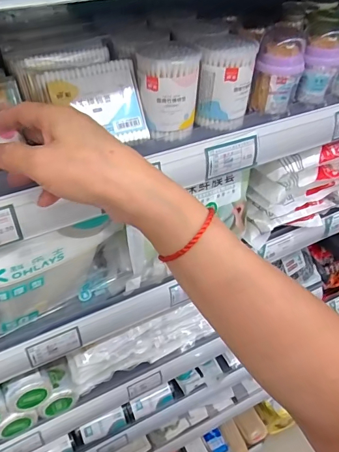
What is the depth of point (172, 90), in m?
0.34
